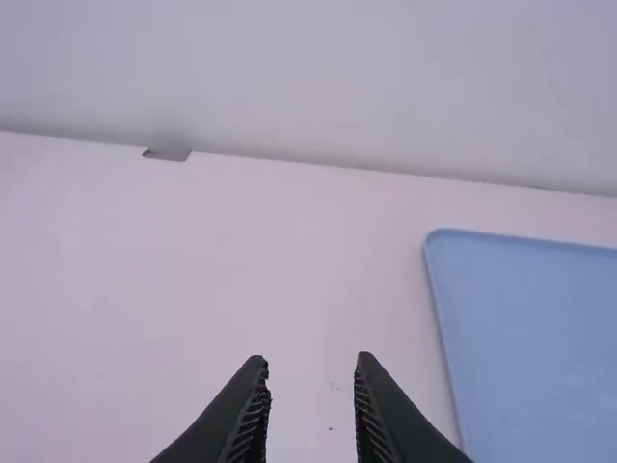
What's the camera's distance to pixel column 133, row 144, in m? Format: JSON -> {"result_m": 0.595}
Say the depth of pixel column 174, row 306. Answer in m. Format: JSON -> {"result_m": 0.352}
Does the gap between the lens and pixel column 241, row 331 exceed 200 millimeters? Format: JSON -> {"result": true}
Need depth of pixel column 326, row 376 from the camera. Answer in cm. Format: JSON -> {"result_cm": 31.1}
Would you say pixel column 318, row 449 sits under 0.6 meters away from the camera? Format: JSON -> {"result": true}
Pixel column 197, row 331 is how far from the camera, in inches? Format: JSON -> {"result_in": 13.2}
